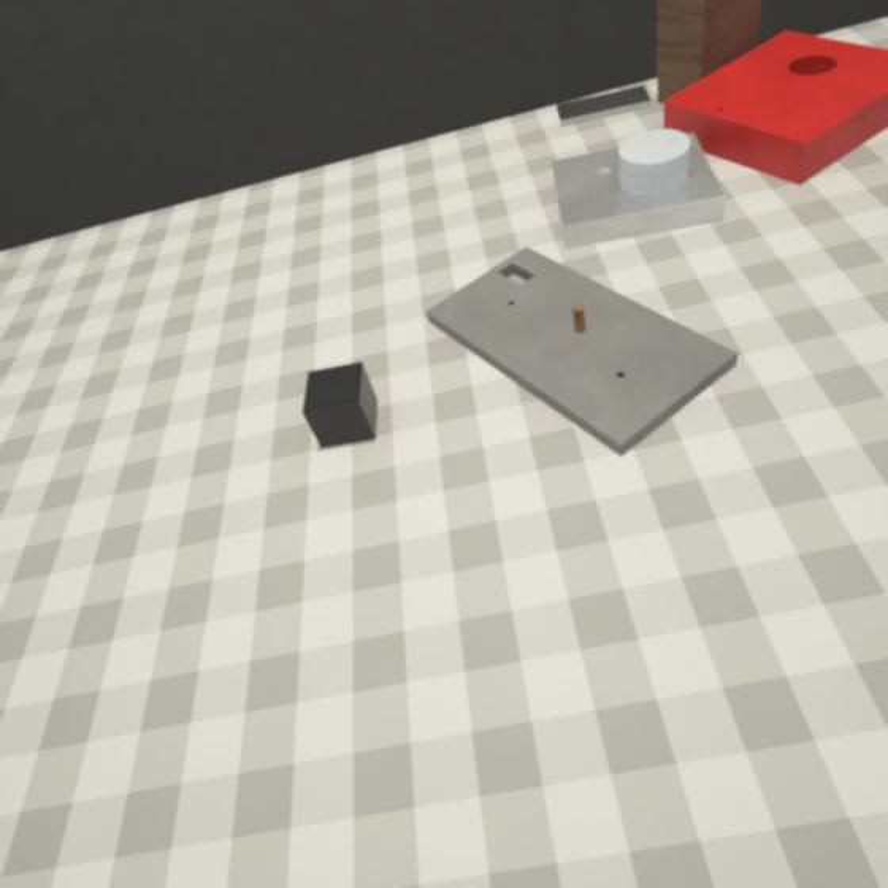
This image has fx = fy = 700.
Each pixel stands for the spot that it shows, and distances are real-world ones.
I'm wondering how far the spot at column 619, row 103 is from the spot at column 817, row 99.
6.6 inches.

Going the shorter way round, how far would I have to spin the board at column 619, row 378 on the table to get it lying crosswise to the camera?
53 deg.

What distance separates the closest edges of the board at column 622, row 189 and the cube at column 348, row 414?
7.1 inches.

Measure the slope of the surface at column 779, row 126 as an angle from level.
2 deg.

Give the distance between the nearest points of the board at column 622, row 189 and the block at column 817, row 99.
0.3 inches.

